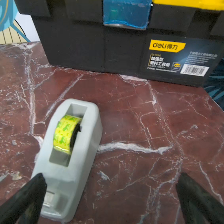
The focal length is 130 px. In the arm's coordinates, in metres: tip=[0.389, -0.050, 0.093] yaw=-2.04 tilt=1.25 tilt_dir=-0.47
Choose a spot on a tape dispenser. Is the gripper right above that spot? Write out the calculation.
Tape dispenser: at (68, 151)
Spot straight below the gripper: (109, 203)
Gap right in the picture ≈ -0.045 m
Gap up in the picture ≈ 0.033 m
Picture right, in the arm's axes = (cos(yaw), sin(yaw)) = (cos(-2.04), sin(-2.04)) = (-0.452, -0.892)
Picture up, in the arm's axes = (-sin(yaw), cos(yaw)) = (0.892, -0.452)
Move = gap right × picture right + gap up × picture up = -0.045 × (-0.452, -0.892) + 0.033 × (0.892, -0.452) = (0.050, 0.025) m
New position = tip + move = (0.389, -0.050) + (0.050, 0.025) = (0.439, -0.025) m
Length of the move = √(0.050² + 0.025²) = 0.056 m
Lined up (within 0.02 m)? 0.056 ≥ 0.02, so no
